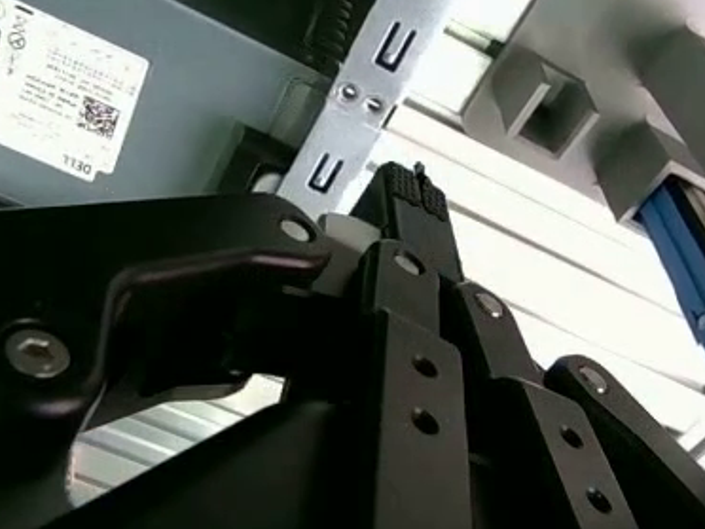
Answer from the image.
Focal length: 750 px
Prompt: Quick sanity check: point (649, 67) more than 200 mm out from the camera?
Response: Yes.

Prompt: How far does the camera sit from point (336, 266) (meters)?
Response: 0.123 m.

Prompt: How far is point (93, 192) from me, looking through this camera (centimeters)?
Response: 21.8 cm.

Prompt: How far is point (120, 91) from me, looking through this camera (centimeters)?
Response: 20.1 cm.

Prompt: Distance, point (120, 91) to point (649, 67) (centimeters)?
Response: 24.7 cm.

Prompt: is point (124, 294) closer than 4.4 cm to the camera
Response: No.

